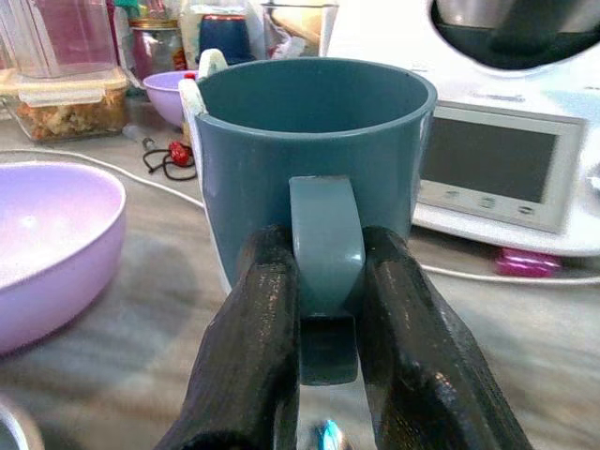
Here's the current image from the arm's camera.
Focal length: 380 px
Compared to the point at column 318, row 299, how much farther from the lens is the point at column 494, row 292, in cm? Just the number. 16.3
Compared to the point at column 20, row 381, how much farther from the lens is the point at column 447, row 201, in cm? Just the number. 8.9
Compared to the point at column 280, row 197, how much farther from the lens is the point at column 539, row 294, in cm? Just the number. 13.6
